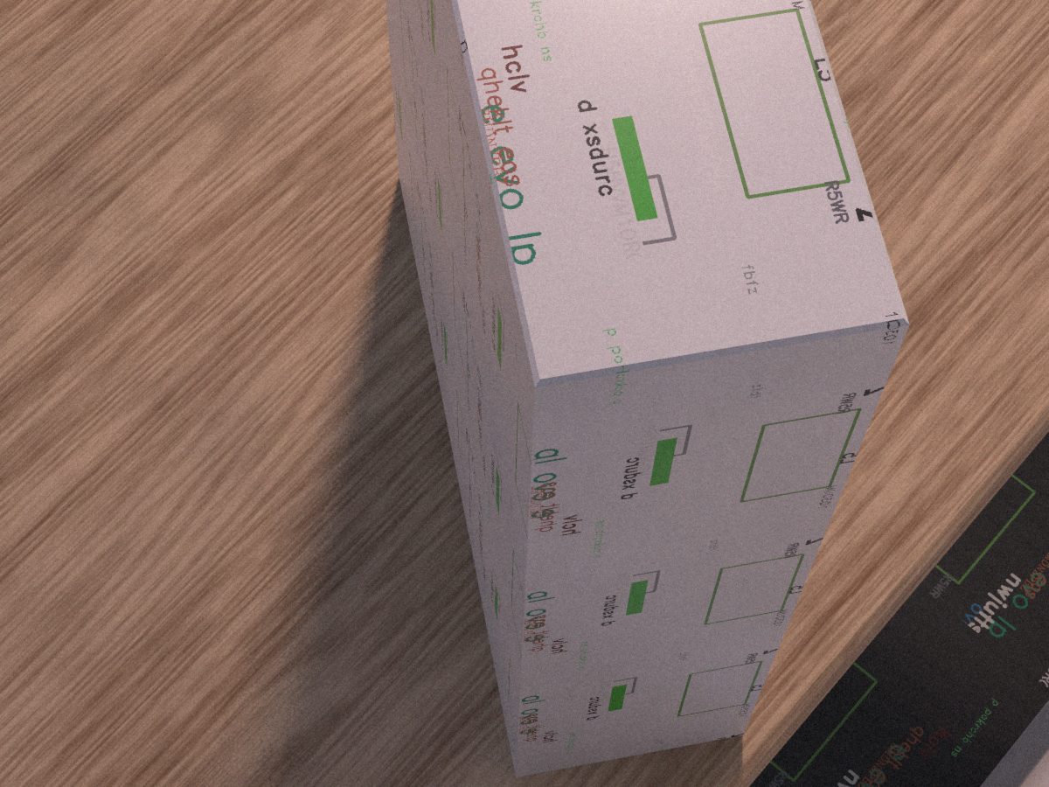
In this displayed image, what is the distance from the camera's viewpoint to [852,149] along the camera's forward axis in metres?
0.301

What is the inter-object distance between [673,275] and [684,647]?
13.4 cm

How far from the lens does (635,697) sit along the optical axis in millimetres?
432

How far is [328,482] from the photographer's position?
50.4 centimetres

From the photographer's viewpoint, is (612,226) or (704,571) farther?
(704,571)

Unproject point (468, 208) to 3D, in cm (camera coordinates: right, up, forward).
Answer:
(-0.9, 3.1, 34.4)

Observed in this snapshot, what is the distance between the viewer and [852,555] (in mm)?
498

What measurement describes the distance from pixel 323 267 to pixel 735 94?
0.786 feet

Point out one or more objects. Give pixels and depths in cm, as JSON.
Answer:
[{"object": "box", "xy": [639, 342], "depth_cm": 28.7}]

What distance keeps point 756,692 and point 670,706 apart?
0.064ft

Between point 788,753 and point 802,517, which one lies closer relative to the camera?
point 802,517

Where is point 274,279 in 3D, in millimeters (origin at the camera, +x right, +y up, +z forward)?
(-64, 29, 528)

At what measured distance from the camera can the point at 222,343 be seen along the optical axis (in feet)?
1.705

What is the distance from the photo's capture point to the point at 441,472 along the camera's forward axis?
0.505 m

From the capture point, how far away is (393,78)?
491mm

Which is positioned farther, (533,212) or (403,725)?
(403,725)

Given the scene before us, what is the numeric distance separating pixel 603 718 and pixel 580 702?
0.053ft

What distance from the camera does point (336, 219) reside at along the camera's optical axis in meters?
0.535
